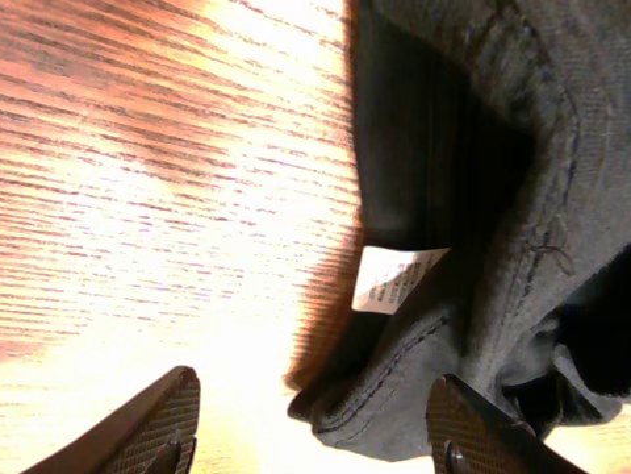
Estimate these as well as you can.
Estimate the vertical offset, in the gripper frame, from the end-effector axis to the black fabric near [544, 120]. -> 5.4 cm up.
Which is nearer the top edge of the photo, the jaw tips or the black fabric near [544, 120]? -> The black fabric near [544, 120].
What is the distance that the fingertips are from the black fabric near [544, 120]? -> 7.9 cm.
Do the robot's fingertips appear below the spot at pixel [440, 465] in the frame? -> No.
